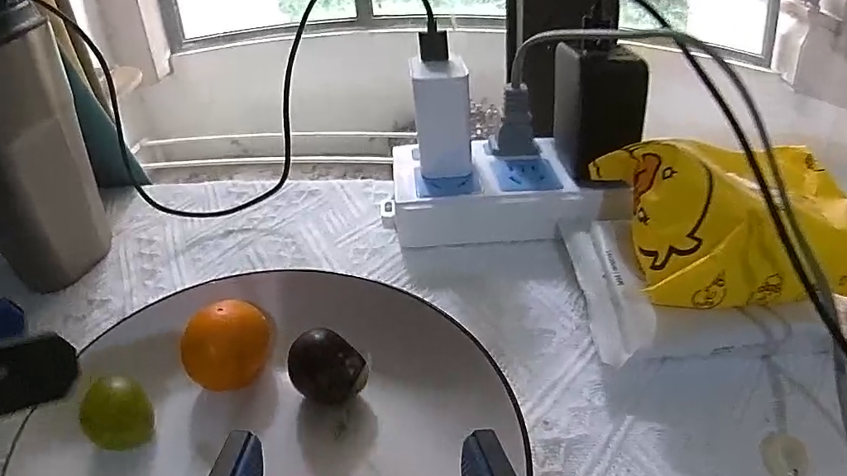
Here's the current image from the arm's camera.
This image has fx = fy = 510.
Prompt: If the dark purple fruit seen at (325,365) were moved to the other side of the green fruit seen at (118,413), which way would it travel in the picture, right or left?
Response: left

Prompt: To group a napkin with the green fruit seen at (118,413), which side of the photo, right or left, should it be placed on?
Response: left

Prompt: Which way, right or left in the camera's view, would the steel tumbler move if kicked on the side turned toward the dark purple fruit seen at (325,365)?
Response: left

Prompt: With scissors working down from the picture's top, which of the dark purple fruit seen at (325,365) or the steel tumbler do they reach first?
Response: the steel tumbler

